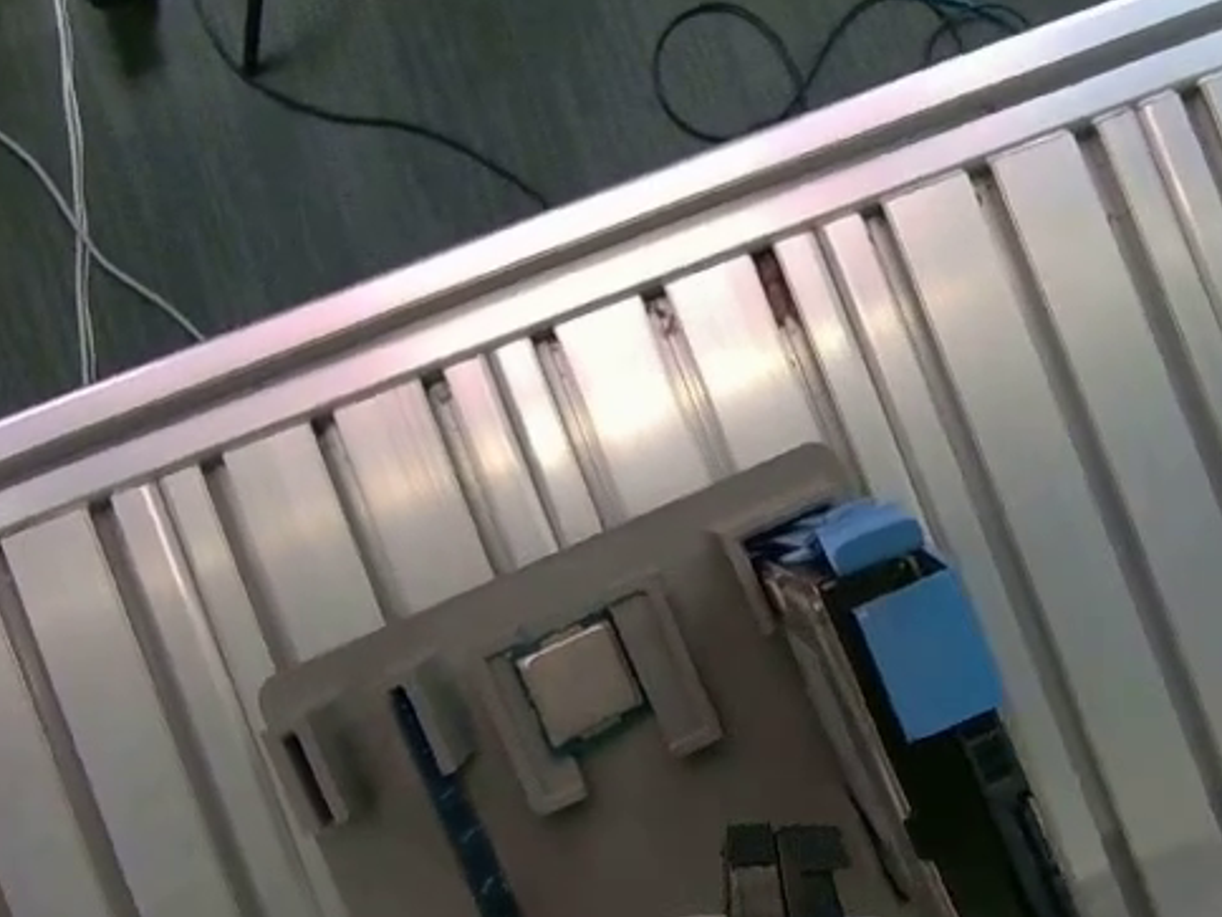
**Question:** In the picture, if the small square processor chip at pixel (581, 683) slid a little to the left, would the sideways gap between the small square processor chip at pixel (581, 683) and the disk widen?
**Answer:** yes

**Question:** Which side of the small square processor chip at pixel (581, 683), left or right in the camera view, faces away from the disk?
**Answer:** left

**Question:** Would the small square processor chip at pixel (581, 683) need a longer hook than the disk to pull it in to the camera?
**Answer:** yes

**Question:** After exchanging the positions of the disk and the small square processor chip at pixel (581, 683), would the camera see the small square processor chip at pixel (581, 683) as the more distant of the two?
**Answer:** no

